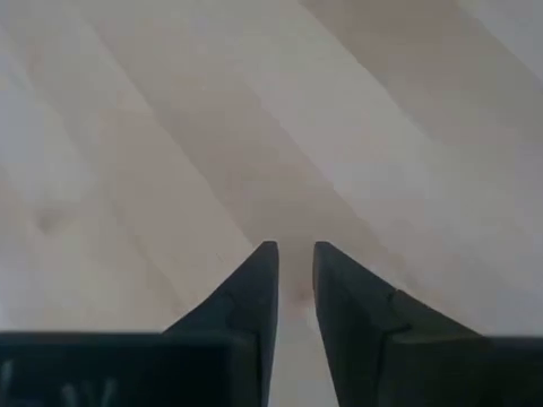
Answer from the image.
The point at (x=296, y=51) is at a depth of 182 millimeters.
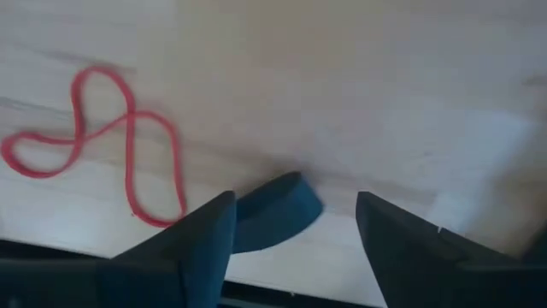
The point at (x=177, y=57) is at a depth of 122 millimeters.
